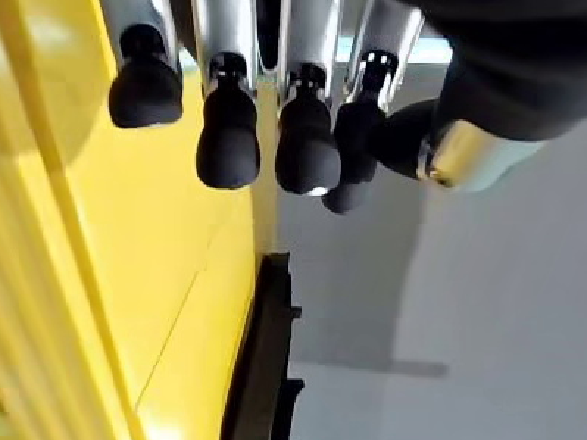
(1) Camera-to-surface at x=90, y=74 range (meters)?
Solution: 0.142
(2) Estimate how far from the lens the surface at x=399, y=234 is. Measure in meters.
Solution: 0.882
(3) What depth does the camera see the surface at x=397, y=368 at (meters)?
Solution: 1.042
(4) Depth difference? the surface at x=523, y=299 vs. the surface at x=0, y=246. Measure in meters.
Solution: 0.799
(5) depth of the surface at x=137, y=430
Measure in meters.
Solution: 0.192
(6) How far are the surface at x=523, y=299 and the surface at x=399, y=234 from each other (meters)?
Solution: 0.282
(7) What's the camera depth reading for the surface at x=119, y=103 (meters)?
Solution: 0.101
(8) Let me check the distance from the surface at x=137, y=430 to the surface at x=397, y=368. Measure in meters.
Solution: 0.933
